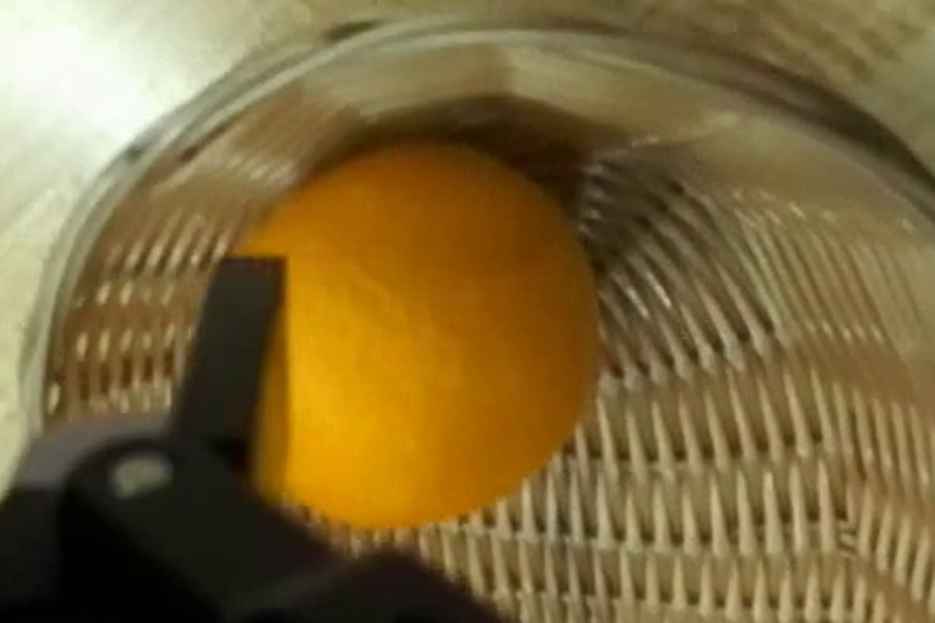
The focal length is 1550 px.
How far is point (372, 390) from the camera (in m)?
0.210
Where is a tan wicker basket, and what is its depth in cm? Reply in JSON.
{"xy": [827, 486], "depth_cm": 27.1}
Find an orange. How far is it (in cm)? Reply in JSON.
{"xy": [433, 376], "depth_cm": 21.0}
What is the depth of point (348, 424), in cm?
21.1
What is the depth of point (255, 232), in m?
0.227
